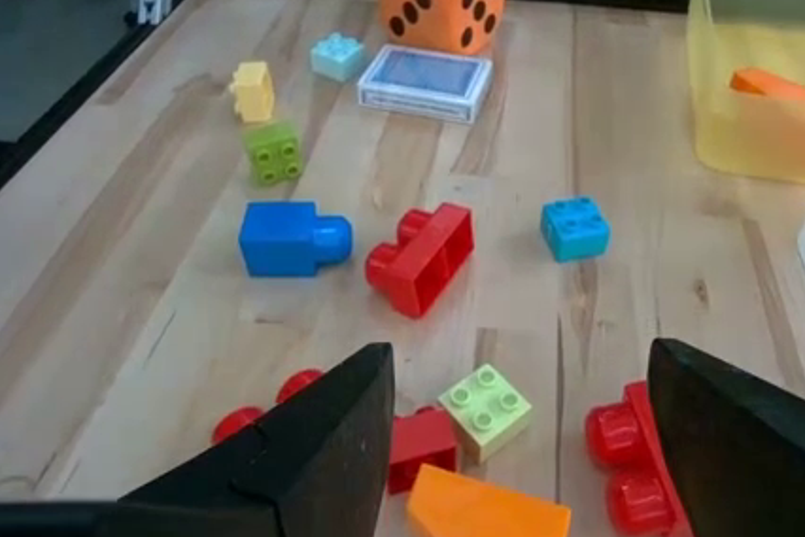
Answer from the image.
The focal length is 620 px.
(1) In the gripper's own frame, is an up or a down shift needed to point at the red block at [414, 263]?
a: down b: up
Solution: a
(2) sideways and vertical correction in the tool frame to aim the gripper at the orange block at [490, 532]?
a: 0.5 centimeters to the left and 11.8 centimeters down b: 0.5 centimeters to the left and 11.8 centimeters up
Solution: a
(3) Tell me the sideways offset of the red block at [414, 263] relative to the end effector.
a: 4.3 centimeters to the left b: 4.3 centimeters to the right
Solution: a
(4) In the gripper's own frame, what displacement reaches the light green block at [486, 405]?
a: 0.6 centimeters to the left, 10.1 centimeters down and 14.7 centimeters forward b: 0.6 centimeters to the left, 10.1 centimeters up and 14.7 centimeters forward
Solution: a
